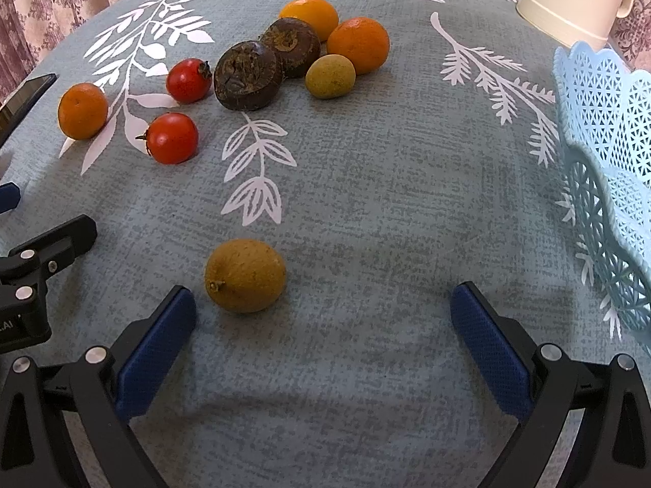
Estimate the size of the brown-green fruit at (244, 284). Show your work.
True size ~ 2.6 cm
Endpoints: (244, 238), (244, 314)
Apparent size = 314 - 238 = 76 px
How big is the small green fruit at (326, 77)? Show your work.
True size ~ 2.9 cm
Endpoints: (304, 82), (355, 71)
Apparent size = sqrt((355 - 304)**2 + (82 - 71)**2) = 52 px
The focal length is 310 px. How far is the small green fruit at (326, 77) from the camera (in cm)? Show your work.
Depth = focal length * true size / apparent size = 310 * 2.9 / 52 = 17.3 cm
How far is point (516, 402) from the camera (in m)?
0.06
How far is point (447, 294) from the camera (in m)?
0.11
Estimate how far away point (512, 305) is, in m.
0.10
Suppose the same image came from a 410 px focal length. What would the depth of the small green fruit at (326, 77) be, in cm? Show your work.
Depth = focal length * true size / apparent size = 410 * 2.9 / 52 = 22.9 cm
